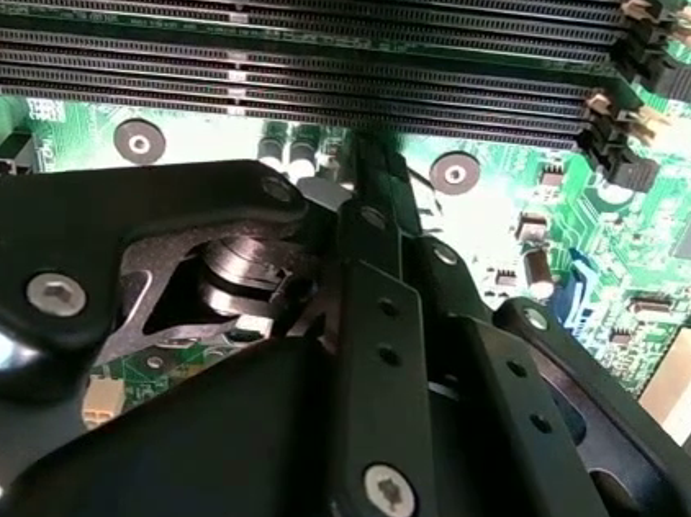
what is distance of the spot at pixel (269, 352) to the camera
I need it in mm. Approximately 86 millimeters
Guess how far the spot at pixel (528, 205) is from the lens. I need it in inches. Approximately 6.4 inches
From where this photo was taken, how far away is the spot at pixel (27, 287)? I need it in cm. Approximately 7.0 centimeters
